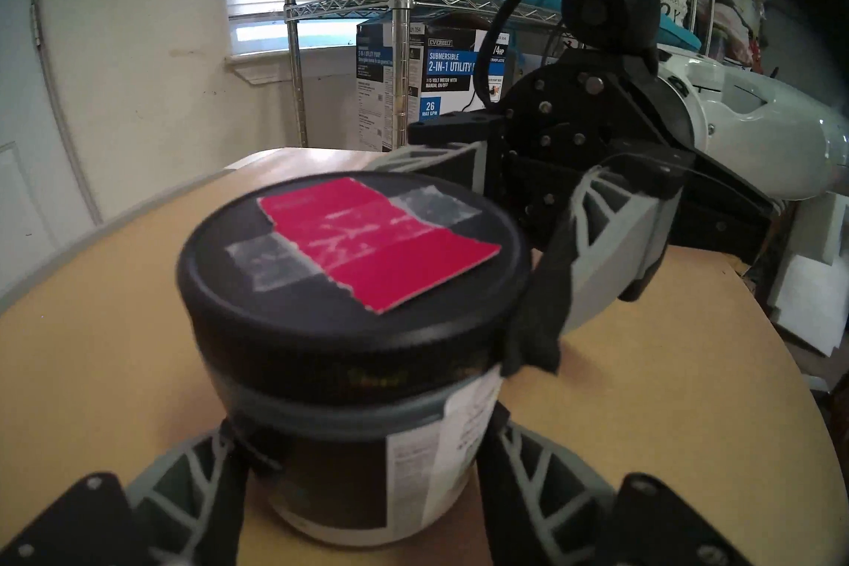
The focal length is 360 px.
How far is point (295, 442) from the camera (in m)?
0.069
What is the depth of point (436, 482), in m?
0.082
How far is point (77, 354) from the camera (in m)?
0.158
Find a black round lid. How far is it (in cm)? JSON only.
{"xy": [303, 340], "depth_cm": 5.6}
